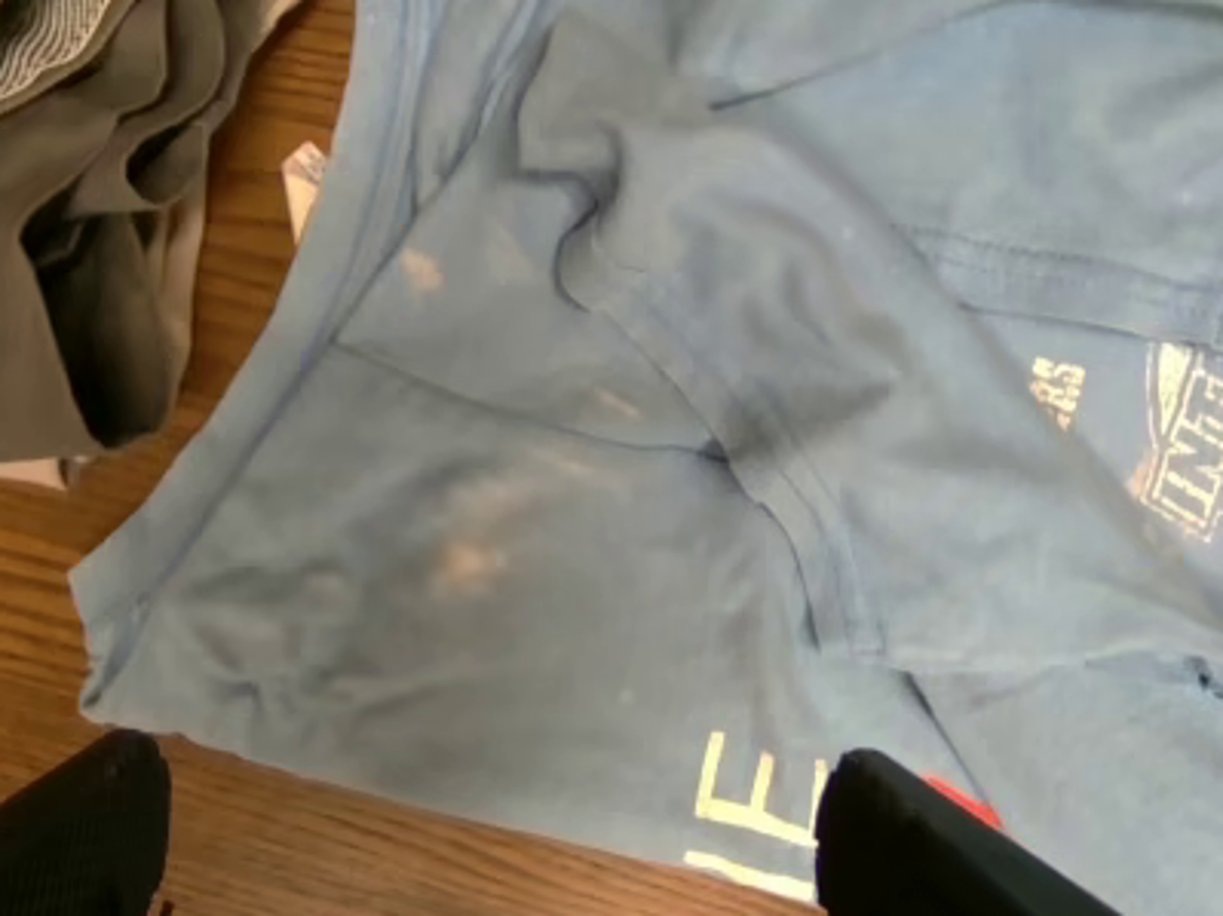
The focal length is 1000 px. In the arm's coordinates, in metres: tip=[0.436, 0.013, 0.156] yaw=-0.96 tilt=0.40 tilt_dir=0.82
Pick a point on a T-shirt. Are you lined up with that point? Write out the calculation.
T-shirt: at (853, 182)
Going straight down, the gripper lands at: (549, 523)
Error right in the picture: about 0.072 m
Error up in the picture: about 0.086 m
Picture right, in the arm's axes = (cos(yaw), sin(yaw)) = (cos(-0.96), sin(-0.96)) = (0.574, -0.819)
Picture up, in the arm's axes = (-sin(yaw), cos(yaw)) = (0.819, 0.574)
Move = error right * picture right + error up * picture up = 0.072 * (0.574, -0.819) + 0.086 * (0.819, 0.574) = (0.112, -0.010) m
Target = tip + move = (0.436, 0.013) + (0.112, -0.010) = (0.548, 0.003) m
Distance to move = sqrt(0.112^2 + (-0.010)^2) = 0.112 m
Lined up (within 0.02 m)? 0.112 >= 0.02, so no
